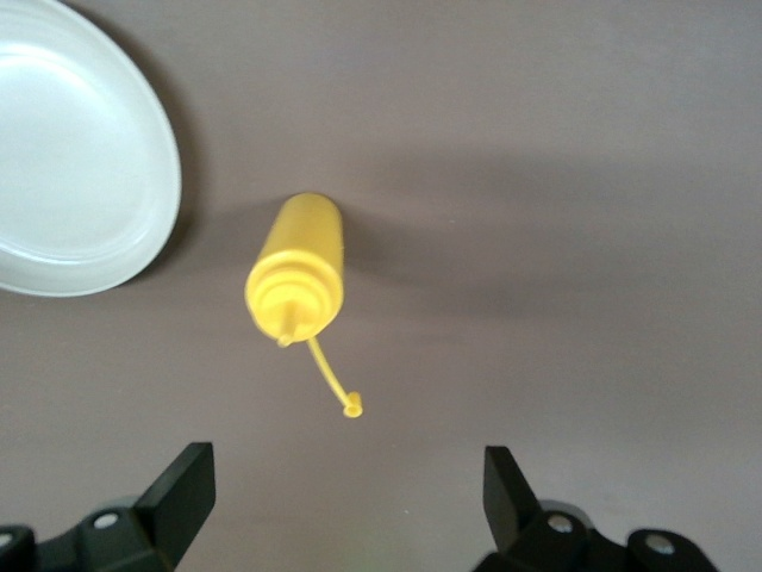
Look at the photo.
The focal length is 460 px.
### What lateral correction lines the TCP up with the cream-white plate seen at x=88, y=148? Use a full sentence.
Relative to the jaws, the side-to-side position of the cream-white plate is 19.3 cm left.

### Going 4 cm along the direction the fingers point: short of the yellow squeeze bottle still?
yes

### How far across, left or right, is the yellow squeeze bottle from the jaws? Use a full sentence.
Taken left-right from the claw, the yellow squeeze bottle is located 3.1 cm left.

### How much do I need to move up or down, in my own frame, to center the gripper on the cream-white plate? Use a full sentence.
Viewed through the wrist-mounted camera, the cream-white plate is displaced vertically from the gripper's boresight by 13.8 cm up.

